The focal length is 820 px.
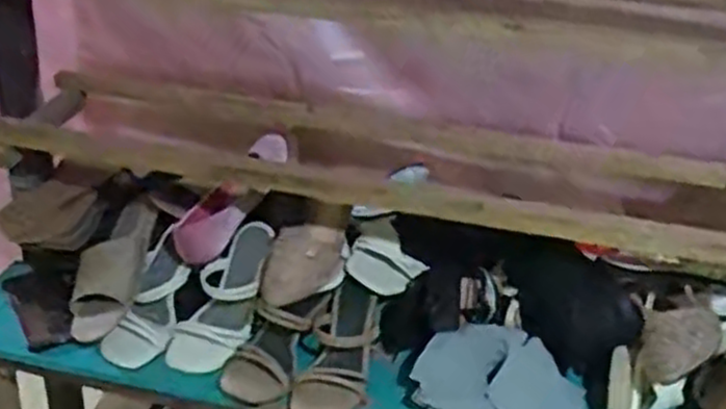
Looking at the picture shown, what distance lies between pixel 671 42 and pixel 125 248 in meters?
0.77

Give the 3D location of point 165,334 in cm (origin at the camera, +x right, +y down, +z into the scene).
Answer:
(-26.2, 17.3, 107.5)

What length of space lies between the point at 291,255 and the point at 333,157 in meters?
0.34

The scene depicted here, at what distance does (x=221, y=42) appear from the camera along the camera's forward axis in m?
1.29

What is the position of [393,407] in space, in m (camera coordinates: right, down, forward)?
(0.038, 0.254, 1.005)

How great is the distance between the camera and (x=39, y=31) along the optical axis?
1125 mm

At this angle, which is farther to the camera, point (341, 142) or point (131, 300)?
point (341, 142)

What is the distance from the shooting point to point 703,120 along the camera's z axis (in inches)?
46.15

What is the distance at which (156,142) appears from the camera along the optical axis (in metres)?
1.35

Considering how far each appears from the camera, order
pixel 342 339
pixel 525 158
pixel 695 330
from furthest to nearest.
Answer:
pixel 525 158, pixel 342 339, pixel 695 330

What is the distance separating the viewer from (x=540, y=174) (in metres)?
1.20

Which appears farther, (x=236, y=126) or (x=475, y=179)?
(x=236, y=126)

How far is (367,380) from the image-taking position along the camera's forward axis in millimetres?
1026

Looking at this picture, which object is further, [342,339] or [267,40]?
[267,40]

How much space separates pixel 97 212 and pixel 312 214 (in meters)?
0.32

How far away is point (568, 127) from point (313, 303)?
0.45 metres

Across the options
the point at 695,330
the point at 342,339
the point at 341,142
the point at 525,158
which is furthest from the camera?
the point at 341,142

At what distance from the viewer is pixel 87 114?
124.5 centimetres

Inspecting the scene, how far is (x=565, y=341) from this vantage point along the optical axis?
106.9 centimetres

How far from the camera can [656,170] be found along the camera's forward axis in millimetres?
1105

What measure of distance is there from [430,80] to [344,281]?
349mm

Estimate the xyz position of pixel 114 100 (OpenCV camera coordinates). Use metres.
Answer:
(-0.387, -0.159, 1.299)

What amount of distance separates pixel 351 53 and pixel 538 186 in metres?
0.34
